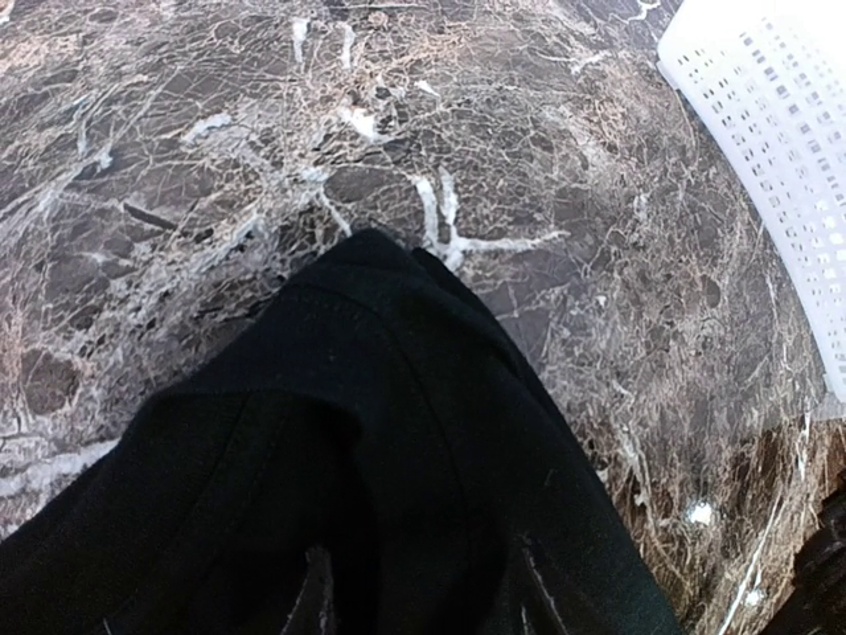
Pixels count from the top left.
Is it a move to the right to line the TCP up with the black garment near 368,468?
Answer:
No.
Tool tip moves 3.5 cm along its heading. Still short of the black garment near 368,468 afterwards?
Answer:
No.
